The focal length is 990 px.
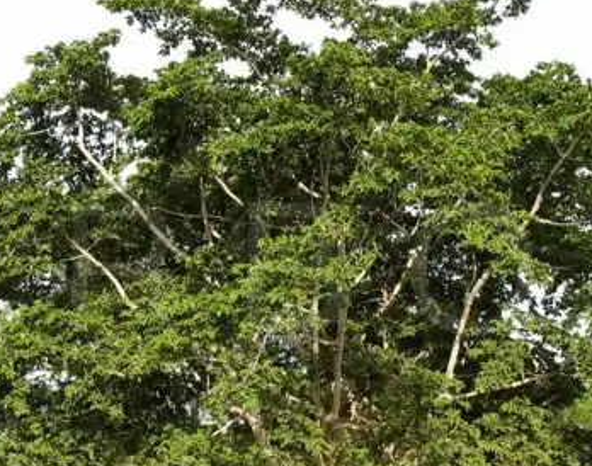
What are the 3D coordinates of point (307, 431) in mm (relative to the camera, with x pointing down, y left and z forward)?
(3452, -192, 17072)

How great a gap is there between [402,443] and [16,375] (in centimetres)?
727

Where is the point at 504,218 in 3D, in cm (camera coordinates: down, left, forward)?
(-25, -352, 1656)

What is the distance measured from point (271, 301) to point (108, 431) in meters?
5.97

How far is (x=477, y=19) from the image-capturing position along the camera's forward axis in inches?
738

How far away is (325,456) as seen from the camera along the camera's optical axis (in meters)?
17.5

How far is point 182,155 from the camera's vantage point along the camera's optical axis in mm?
18746

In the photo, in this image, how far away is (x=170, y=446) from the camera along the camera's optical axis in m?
16.9

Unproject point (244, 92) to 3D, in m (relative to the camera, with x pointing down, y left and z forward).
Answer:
(-2.61, 0.96, 18.53)

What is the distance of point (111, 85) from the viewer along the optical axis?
63.3 feet

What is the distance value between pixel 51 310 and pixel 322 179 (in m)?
5.66

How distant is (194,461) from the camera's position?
1672 cm

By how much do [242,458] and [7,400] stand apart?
14.2 ft

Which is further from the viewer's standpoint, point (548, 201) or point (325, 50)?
point (548, 201)

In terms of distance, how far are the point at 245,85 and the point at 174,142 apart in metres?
1.94

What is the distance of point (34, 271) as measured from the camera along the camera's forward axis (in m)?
18.6

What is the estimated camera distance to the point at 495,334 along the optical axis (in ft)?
58.7

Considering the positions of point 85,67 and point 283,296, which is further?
point 85,67

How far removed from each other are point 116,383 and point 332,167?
228 inches

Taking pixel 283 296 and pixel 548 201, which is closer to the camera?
pixel 283 296

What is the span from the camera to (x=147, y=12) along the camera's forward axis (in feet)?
63.3
